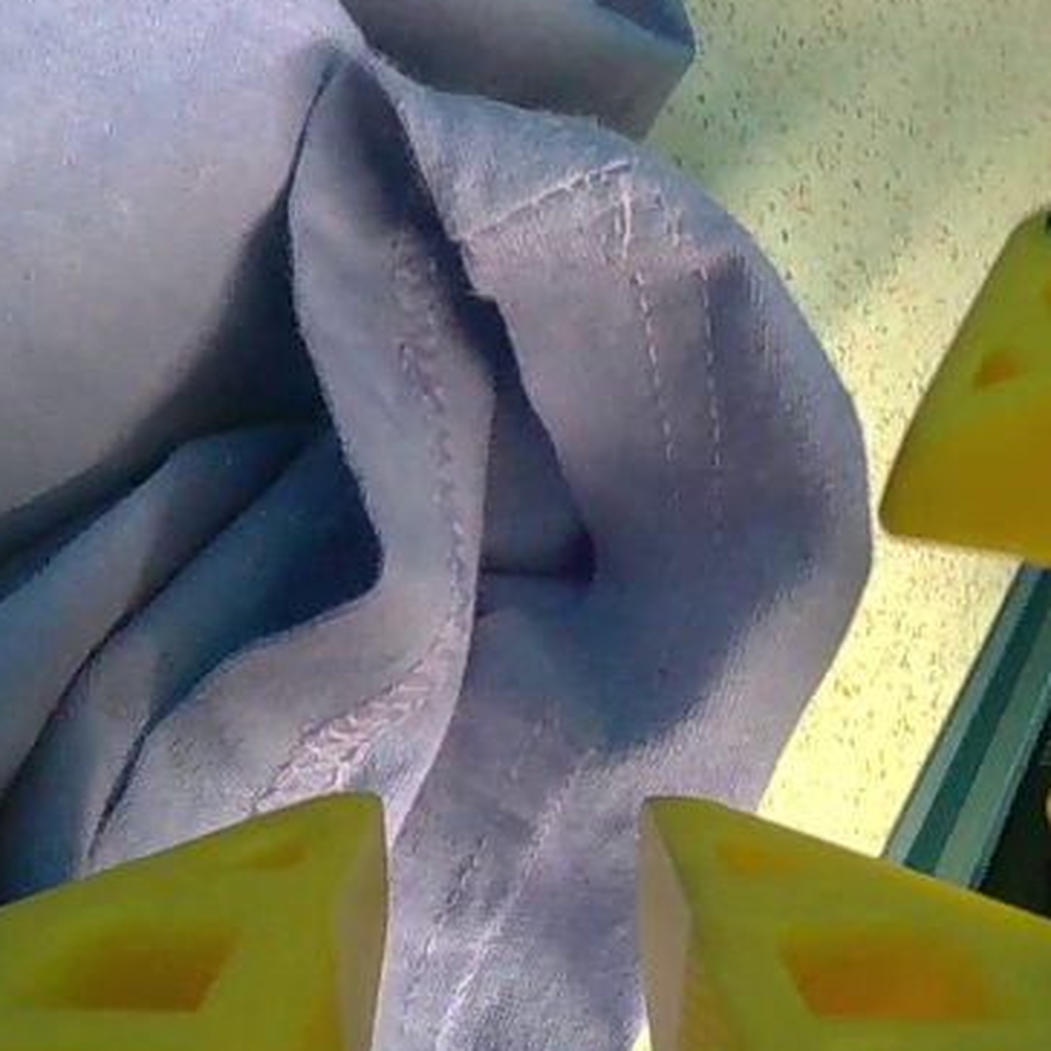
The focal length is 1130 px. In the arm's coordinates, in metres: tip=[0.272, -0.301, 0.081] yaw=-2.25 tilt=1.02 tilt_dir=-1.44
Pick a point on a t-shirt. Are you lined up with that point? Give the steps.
T-shirt: at (440, 500)
Where the gripper would land if it went straight down: (99, 787)
Gap right in the image ≈ 0.008 m
Gap up in the image ≈ 0.032 m
Image right, in the arm's axes = (cos(yaw), sin(yaw)) = (cos(-2.25), sin(-2.25)) = (-0.628, -0.778)
Image up, in the arm's axes = (-sin(yaw), cos(yaw)) = (0.778, -0.628)
Move = gap right × image right + gap up × image up = 0.008 × (-0.628, -0.778) + 0.032 × (0.778, -0.628) = (0.020, -0.026) m
Goal = tip + move = (0.272, -0.301) + (0.020, -0.026) = (0.292, -0.327) m
Distance to move = √(0.020² + (-0.026)²) = 0.033 m
Lined up (within 0.02 m)? 0.033 ≥ 0.02, so no
